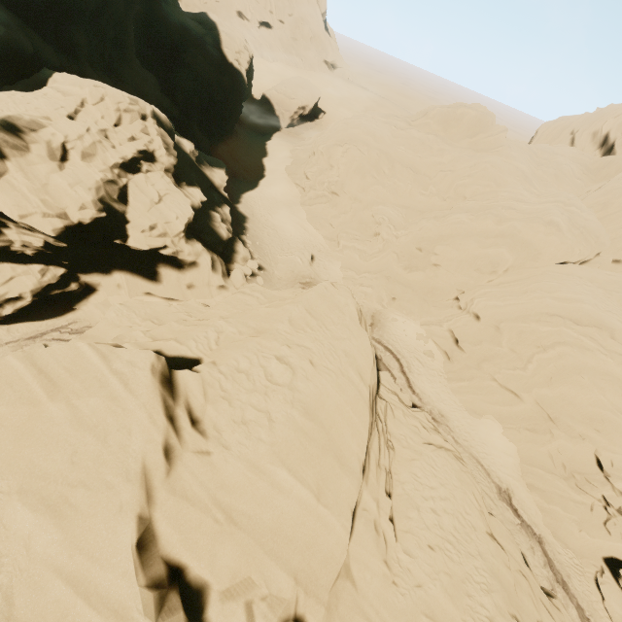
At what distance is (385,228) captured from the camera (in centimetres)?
3095

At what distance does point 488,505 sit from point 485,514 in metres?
8.13

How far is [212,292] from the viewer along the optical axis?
23953mm

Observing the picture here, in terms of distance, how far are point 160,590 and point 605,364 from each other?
25.9 metres

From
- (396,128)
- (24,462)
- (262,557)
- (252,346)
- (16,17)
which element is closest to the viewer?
(24,462)

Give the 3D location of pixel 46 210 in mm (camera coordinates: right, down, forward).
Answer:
(-12521, -4756, 14703)

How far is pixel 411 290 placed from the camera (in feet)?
98.5

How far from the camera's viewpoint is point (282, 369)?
9141mm

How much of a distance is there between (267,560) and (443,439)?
1127cm

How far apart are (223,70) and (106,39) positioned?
14260 millimetres

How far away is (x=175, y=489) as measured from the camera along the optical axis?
21.4 ft

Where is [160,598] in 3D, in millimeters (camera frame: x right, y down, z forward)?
(-2642, 5054, 5473)

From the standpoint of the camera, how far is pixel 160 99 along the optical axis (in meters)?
34.4

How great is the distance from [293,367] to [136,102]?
20.9 m

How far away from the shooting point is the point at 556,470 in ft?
68.7

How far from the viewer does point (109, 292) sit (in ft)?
72.7

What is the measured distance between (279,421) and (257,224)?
3037 centimetres

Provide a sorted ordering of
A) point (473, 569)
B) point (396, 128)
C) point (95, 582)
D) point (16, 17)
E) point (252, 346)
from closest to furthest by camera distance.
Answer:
point (95, 582) → point (252, 346) → point (473, 569) → point (16, 17) → point (396, 128)

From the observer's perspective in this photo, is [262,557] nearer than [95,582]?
No

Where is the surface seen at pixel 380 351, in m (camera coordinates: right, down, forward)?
(5.97, 3.47, 26.72)

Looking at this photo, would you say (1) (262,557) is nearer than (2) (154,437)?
No

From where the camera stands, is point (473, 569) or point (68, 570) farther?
point (473, 569)

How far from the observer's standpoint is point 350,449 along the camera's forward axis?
931 cm
